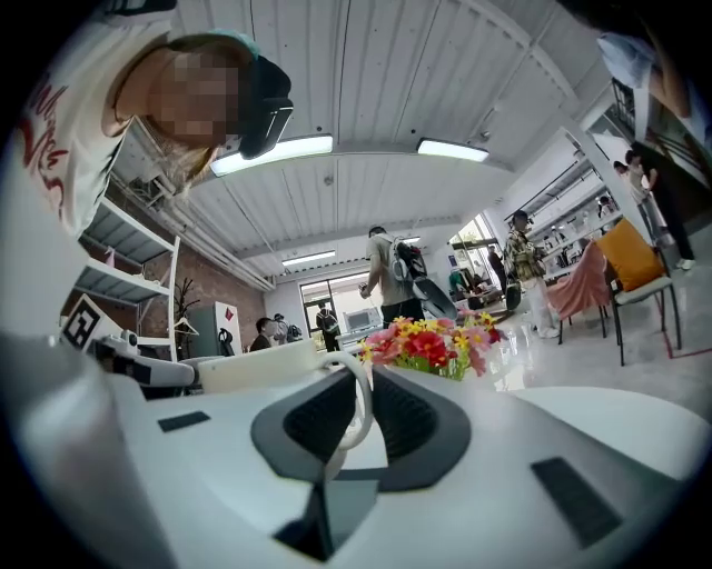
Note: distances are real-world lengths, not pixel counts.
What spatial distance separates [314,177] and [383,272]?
1746mm

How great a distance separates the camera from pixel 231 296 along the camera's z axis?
3.046 meters

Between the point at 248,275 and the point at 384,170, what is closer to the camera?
the point at 384,170

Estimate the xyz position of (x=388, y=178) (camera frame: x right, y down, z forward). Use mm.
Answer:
(448, -1709, 2436)

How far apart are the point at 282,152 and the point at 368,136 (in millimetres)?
1074

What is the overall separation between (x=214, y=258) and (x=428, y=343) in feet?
11.878

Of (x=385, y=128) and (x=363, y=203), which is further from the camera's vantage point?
(x=363, y=203)

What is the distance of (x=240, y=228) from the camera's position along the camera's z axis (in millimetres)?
2548

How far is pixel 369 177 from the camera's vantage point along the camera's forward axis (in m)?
2.337

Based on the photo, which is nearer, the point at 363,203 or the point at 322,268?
the point at 363,203

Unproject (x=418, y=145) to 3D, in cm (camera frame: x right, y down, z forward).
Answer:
(66.5, -160.2, 155.0)

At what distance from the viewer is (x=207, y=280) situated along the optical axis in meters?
2.335

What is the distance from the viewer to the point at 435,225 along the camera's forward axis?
3928 mm

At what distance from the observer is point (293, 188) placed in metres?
2.156

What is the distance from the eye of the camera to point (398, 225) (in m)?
3.808

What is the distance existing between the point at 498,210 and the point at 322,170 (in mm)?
6197

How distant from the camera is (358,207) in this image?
9.751ft

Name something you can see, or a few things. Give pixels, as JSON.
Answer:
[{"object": "handle", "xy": [365, 402]}]
